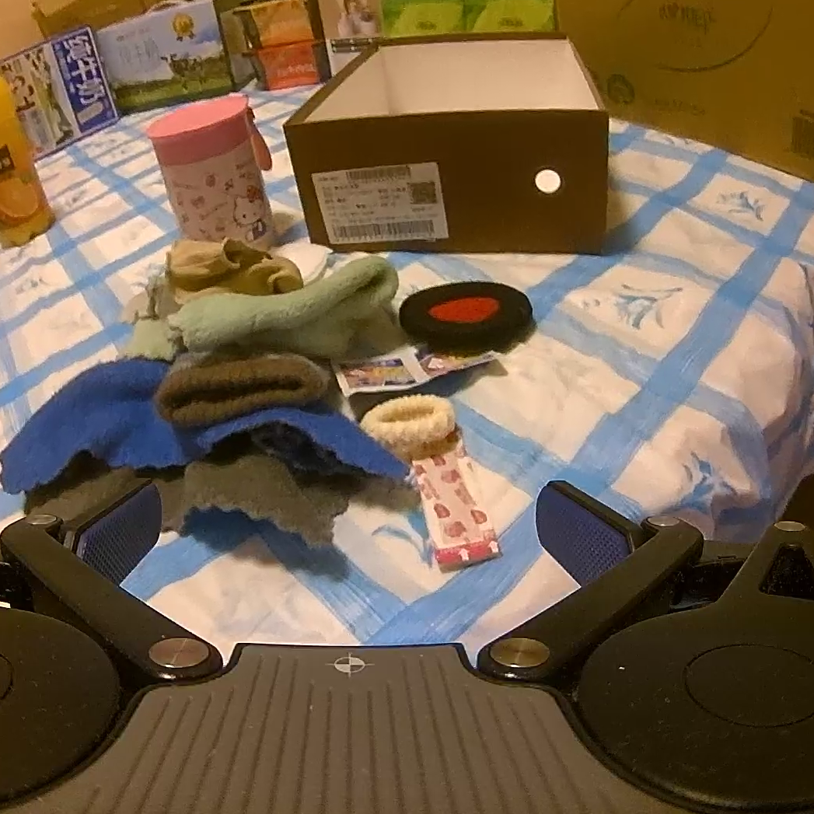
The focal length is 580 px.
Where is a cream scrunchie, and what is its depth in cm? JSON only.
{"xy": [409, 419], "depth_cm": 31.8}
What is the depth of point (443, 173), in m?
0.418
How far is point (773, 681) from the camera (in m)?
0.042
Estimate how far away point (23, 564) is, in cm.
7.1
